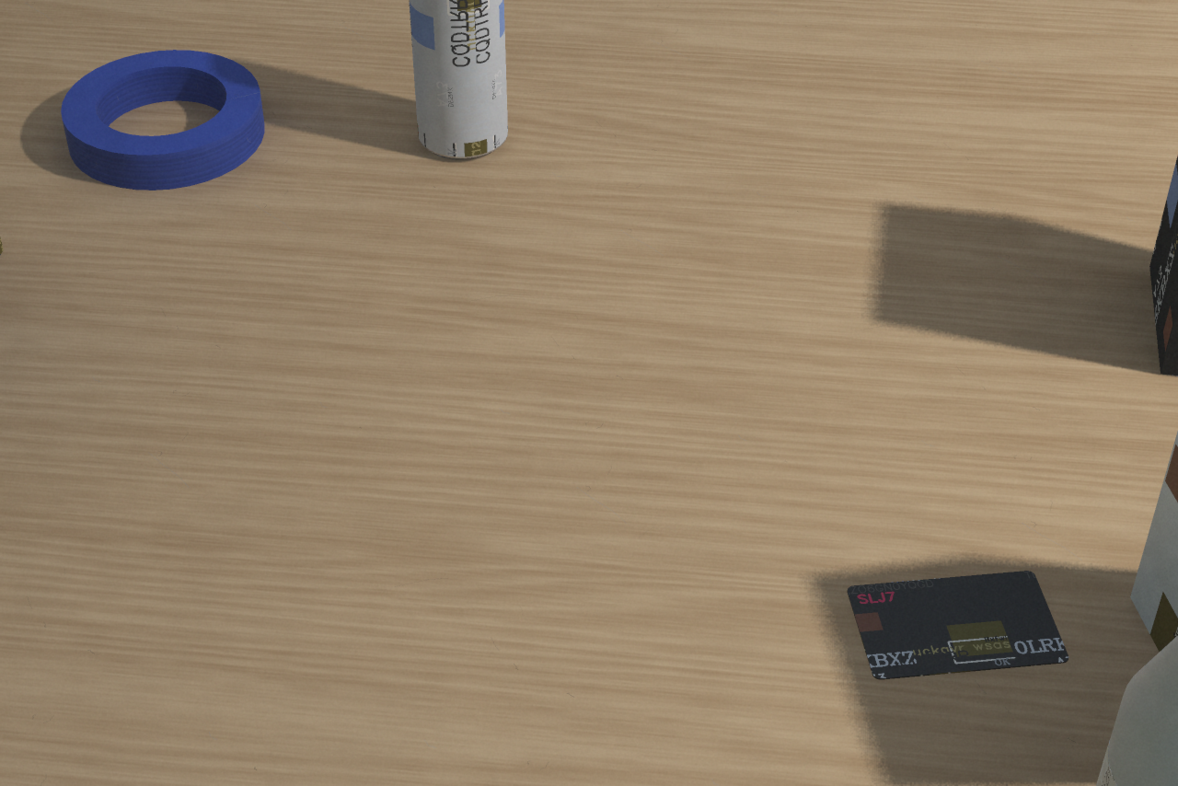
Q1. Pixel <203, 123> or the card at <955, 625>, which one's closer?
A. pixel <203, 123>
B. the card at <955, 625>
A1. B.

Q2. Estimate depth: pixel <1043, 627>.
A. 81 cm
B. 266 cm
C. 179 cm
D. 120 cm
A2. A.

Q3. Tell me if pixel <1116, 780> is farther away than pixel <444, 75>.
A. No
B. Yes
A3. A.

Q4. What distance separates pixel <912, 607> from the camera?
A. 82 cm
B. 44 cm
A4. A.

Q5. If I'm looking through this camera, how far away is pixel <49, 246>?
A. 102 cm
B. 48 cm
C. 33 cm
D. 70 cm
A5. A.

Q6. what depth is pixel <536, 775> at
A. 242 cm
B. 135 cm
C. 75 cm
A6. C.

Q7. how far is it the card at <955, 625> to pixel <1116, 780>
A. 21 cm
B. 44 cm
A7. A.

